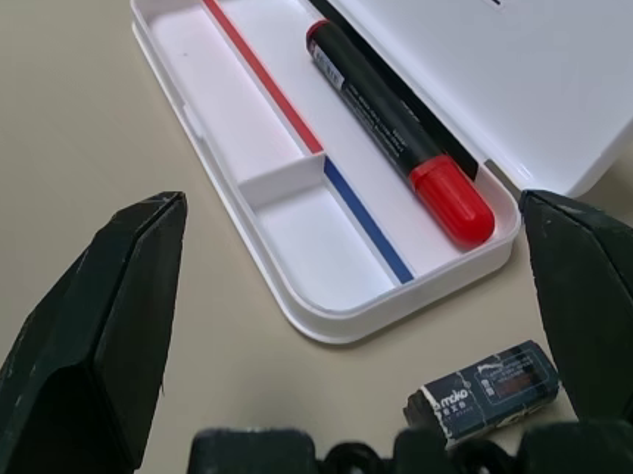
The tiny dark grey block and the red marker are 4.0 in apart.
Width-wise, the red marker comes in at 0.7 in.
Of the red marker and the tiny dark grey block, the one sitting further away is the red marker.
